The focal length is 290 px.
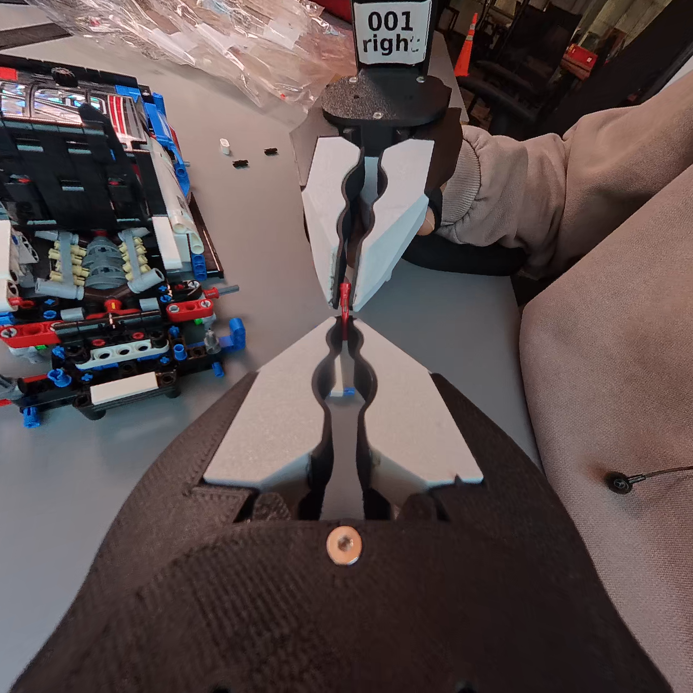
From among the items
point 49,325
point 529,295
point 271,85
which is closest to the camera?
point 49,325

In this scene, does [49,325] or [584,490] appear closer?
[49,325]

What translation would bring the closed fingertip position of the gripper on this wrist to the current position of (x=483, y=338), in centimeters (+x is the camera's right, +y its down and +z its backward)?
(12.5, 0.7, -11.2)

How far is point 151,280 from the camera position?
155 millimetres

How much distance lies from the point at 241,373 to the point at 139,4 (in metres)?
0.50

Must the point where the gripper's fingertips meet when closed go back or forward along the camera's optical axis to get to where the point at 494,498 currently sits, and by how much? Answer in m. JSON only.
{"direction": "back", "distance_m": 0.091}

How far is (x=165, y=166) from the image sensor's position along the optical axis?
7.69 inches

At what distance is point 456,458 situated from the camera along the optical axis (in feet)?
0.23

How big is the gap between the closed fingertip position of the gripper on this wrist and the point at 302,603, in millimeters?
121

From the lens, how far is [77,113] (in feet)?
0.52

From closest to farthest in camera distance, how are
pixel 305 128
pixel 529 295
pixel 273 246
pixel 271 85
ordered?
pixel 305 128 < pixel 273 246 < pixel 529 295 < pixel 271 85

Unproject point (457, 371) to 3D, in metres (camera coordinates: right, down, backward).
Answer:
(0.089, 0.020, -0.233)

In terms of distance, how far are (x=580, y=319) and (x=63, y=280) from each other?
1.078ft

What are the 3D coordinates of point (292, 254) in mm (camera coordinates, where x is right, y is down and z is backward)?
(-47, -80, -253)

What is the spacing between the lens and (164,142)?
21.2cm

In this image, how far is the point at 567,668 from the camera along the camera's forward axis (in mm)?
38

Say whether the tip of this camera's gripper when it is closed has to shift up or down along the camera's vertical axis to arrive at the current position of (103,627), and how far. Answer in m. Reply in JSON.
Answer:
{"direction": "down", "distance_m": 0.054}

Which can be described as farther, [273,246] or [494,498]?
[273,246]

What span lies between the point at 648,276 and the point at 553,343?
69 mm

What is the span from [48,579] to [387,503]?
5.71 inches

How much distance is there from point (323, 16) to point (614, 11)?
6.23m

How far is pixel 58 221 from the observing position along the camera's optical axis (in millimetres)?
141

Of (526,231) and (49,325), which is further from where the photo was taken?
(526,231)

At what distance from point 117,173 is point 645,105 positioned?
39.4 cm

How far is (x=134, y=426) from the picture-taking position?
14.7cm

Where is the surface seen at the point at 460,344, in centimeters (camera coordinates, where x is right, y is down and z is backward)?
(9.9, -0.2, -25.2)

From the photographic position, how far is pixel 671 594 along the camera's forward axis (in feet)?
0.47
